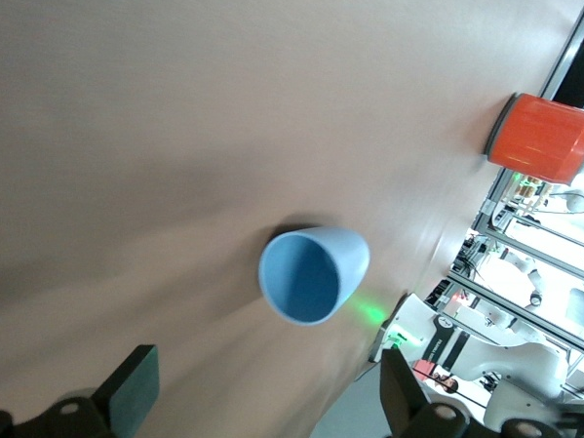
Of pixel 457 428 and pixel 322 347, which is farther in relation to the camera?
pixel 322 347

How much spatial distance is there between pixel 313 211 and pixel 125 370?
0.257 m

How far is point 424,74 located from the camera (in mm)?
438

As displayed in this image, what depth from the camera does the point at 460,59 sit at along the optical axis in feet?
1.688

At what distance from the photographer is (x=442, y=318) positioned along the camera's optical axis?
97.1 centimetres

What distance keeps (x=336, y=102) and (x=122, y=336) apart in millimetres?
236

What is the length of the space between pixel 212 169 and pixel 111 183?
0.065m

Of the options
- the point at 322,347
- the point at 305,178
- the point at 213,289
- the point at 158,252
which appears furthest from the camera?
the point at 322,347

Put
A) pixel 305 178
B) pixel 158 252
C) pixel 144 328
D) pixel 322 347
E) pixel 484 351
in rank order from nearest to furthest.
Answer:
pixel 158 252 → pixel 144 328 → pixel 305 178 → pixel 322 347 → pixel 484 351

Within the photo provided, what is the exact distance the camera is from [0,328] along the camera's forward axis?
170 millimetres

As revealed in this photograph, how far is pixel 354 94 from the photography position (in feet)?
1.080

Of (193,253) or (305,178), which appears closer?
(193,253)

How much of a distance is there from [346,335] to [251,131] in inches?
20.88

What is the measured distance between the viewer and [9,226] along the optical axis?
155mm

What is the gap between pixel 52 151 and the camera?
0.156 m

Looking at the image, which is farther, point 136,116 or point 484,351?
point 484,351

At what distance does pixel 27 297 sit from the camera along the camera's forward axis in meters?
0.174

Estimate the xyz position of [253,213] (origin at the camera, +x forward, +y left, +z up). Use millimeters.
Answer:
(290, 29, 4)

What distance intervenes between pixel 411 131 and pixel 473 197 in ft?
2.794

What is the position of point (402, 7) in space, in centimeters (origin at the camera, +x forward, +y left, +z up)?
(32.9, -9.5, 18.4)

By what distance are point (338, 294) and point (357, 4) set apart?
0.220 m

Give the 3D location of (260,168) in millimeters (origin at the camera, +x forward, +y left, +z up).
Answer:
(272, 22, 36)

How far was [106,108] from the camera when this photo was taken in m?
0.166
